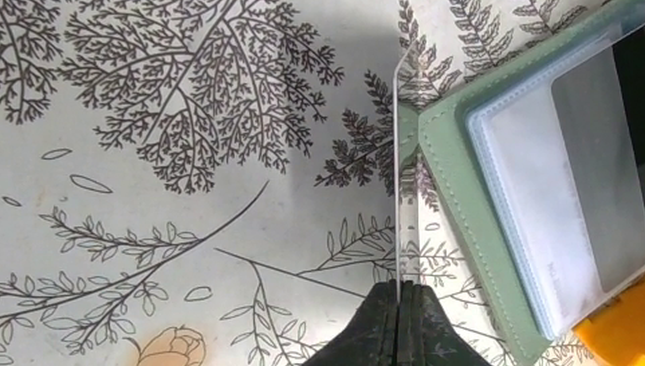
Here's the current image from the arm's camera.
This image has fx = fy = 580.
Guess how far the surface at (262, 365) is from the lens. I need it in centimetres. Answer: 17.1 centimetres.
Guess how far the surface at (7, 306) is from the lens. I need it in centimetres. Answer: 14.6 centimetres.
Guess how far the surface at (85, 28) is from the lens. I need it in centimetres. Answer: 13.6 centimetres.
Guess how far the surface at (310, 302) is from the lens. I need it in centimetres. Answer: 17.1 centimetres.
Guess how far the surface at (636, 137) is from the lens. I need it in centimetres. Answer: 18.5 centimetres.
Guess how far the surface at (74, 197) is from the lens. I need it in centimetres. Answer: 14.4 centimetres.
